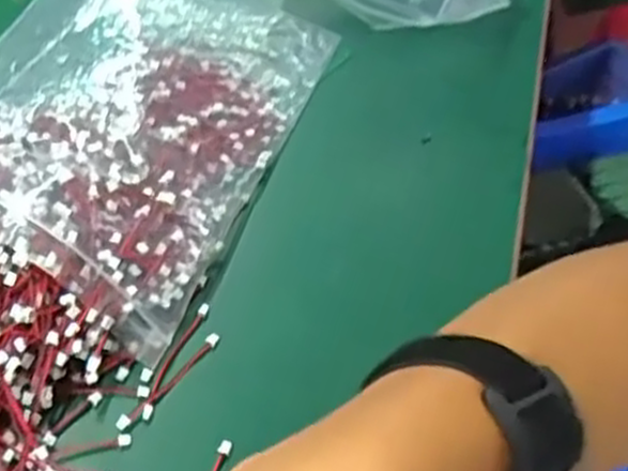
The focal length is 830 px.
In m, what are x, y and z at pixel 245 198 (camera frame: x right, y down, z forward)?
(-0.034, -0.018, 0.409)

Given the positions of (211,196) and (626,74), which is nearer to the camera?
(211,196)

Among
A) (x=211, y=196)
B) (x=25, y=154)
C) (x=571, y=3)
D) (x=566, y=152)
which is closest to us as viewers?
(x=25, y=154)

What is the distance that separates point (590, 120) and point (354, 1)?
0.45 meters

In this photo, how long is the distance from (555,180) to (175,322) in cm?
59.9

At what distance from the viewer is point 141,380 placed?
1.113 feet

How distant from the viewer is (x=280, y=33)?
1.632 feet

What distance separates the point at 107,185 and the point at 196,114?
91 millimetres

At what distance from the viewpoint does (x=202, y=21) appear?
1.611 feet

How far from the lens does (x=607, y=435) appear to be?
327mm

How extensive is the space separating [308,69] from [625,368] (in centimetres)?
24.1

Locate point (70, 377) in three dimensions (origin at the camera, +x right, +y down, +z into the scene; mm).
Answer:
(-98, 57, 331)

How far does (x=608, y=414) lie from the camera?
0.33 meters

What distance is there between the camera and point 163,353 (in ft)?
1.13

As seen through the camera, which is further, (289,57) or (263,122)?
(289,57)

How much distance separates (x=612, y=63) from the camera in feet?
4.02

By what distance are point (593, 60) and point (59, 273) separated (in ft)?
3.44

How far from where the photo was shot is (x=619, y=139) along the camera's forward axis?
2.979ft

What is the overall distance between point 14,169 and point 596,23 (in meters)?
1.10

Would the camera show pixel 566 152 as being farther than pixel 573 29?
No

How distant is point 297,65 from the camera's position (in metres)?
0.48

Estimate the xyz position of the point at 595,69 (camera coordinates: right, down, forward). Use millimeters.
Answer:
(403, -240, 1217)

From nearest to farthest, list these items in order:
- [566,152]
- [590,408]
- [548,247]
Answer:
[590,408]
[548,247]
[566,152]
